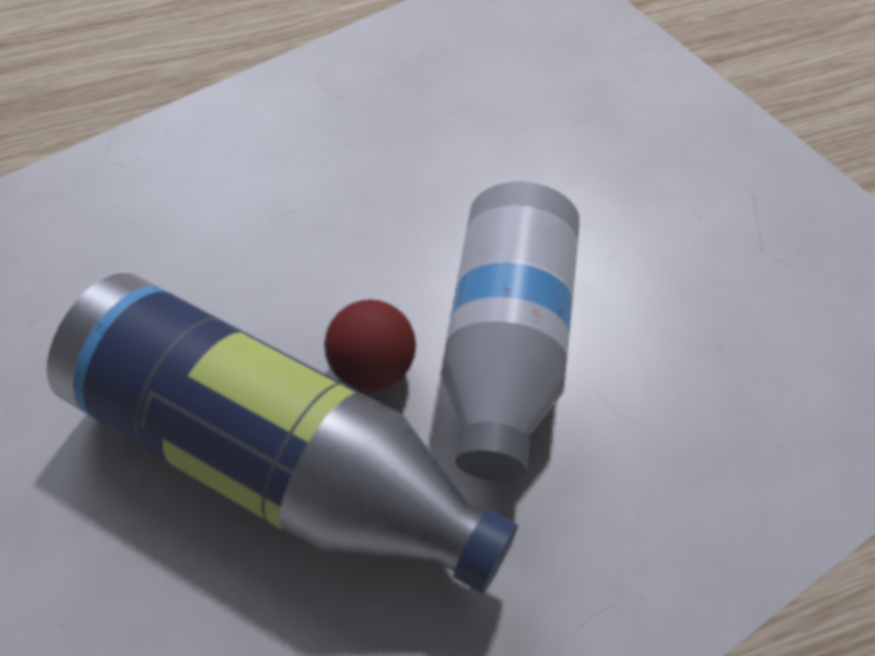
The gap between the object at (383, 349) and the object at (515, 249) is 1.4 centimetres.
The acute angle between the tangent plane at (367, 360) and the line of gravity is 39 degrees.
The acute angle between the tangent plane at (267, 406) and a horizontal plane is 4 degrees.
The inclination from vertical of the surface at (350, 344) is 54 degrees.
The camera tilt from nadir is 33 degrees.
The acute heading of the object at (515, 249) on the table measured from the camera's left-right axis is 81 degrees.
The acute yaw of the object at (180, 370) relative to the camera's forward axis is 62 degrees.
